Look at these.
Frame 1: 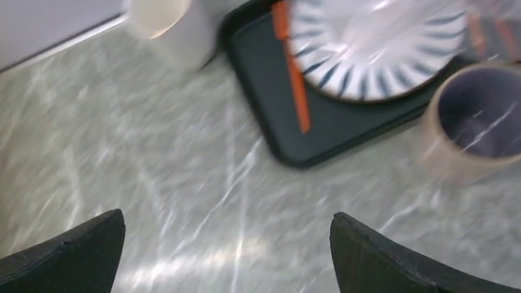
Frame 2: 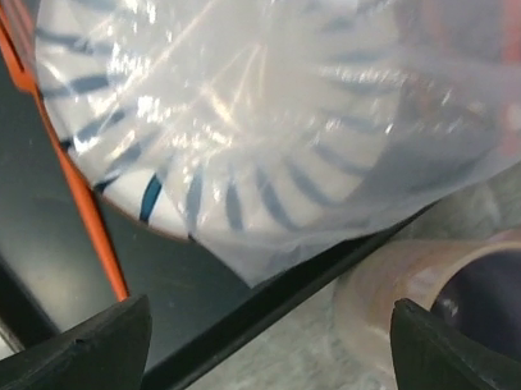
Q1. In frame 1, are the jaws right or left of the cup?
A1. right

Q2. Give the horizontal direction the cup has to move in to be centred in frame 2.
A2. left

